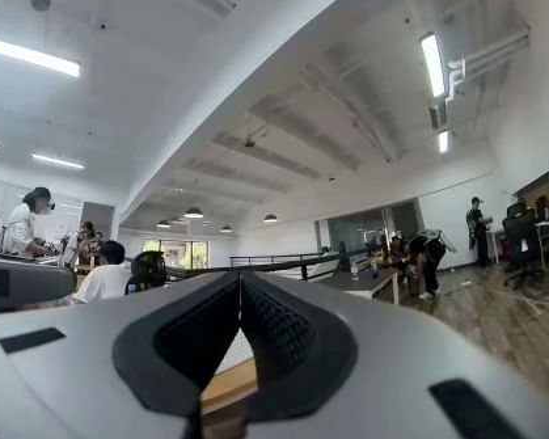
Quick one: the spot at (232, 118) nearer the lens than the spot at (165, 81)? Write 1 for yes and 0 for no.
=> 1
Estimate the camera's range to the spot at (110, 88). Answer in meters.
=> 2.08 meters
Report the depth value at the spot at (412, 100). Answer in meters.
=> 3.01 meters
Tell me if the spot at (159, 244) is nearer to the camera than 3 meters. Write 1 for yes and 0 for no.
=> 0
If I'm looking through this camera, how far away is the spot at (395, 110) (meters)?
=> 3.34 meters
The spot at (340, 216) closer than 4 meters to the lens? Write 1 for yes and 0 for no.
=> 0
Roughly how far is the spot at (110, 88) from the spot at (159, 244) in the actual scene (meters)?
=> 5.21 meters
